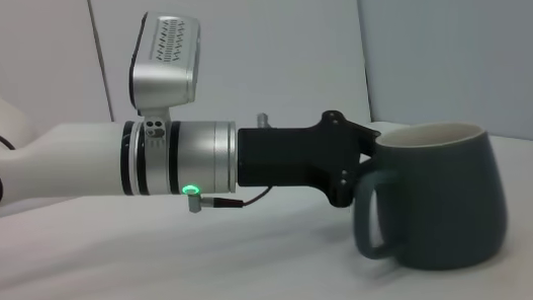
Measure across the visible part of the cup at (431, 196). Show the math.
Real size: about 10.7 cm
Endpoints: (355, 196), (504, 196)
Apparent size = 504 - 355 = 149 px
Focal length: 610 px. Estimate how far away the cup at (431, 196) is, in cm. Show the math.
Depth = focal length * real size / apparent size = 610 * 10.7 / 149 = 43.8 cm
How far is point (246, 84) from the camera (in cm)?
90.3
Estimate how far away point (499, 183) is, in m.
0.451
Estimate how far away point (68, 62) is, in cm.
78.1
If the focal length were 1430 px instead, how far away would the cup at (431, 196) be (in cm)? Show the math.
Depth = focal length * real size / apparent size = 1430 * 10.7 / 149 = 102.7 cm
